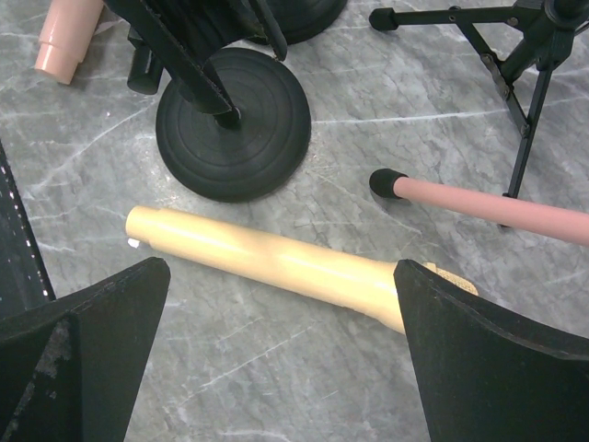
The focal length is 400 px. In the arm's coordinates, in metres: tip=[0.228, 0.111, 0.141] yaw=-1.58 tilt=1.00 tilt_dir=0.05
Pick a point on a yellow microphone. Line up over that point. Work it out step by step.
Yellow microphone: at (264, 259)
Where the gripper would land: (300, 270)
Offset right in the image ≈ -0.024 m
Offset up in the image ≈ 0.007 m
Image right, in the arm's axes = (cos(yaw), sin(yaw)) = (cos(-1.58), sin(-1.58)) = (-0.009, -1.000)
Image up, in the arm's axes = (-sin(yaw), cos(yaw)) = (1.000, -0.009)
Move = offset right × image right + offset up × image up = -0.024 × (-0.009, -1.000) + 0.007 × (1.000, -0.009) = (0.007, 0.024) m
Target = tip + move = (0.228, 0.111) + (0.007, 0.024) = (0.235, 0.135) m
Distance to move = √(0.007² + 0.024²) = 0.025 m
Already lined up (within 0.02 m)? 0.025 ≥ 0.02, so no
